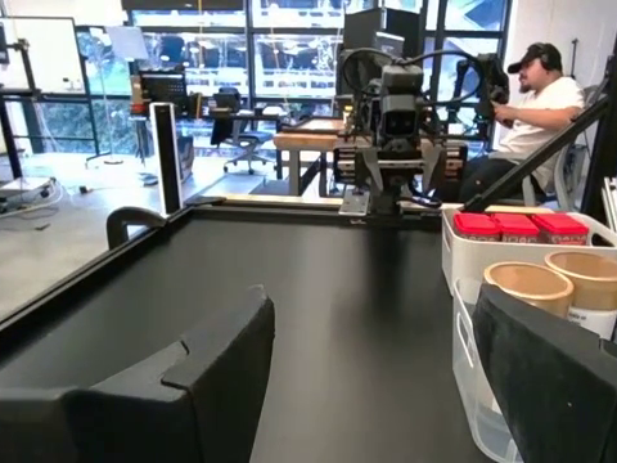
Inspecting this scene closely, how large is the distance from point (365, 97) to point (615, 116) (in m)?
0.392

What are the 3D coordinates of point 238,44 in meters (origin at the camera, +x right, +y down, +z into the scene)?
(-0.612, -1.648, 3.718)

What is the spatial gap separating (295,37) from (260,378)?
397.4 centimetres

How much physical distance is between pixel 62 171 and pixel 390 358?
14.720 ft

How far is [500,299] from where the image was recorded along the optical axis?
9.1 centimetres

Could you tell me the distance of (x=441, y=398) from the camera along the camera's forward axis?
0.966 ft

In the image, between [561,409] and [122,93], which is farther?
[122,93]

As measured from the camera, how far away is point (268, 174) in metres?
3.564

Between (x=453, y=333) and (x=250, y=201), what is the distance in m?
0.457

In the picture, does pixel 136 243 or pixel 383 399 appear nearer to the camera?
pixel 383 399

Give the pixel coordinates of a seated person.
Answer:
(541,104)

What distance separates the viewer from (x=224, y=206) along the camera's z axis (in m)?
0.704

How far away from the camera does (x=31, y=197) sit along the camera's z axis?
3689 millimetres

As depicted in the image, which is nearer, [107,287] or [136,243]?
[107,287]

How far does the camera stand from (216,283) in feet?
1.516

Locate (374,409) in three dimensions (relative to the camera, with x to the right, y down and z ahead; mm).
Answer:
(46, 124, 286)

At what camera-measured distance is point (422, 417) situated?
0.914ft

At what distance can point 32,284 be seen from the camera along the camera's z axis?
233.8 centimetres
